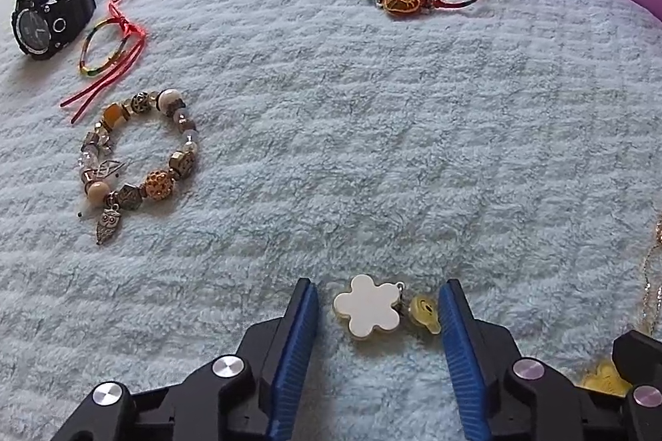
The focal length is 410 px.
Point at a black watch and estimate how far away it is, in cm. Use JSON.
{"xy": [46, 21], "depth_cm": 19.3}
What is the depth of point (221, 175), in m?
0.144
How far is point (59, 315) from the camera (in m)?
0.106
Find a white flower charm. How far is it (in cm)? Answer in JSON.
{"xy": [369, 307], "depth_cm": 11.3}
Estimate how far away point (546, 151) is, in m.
0.155
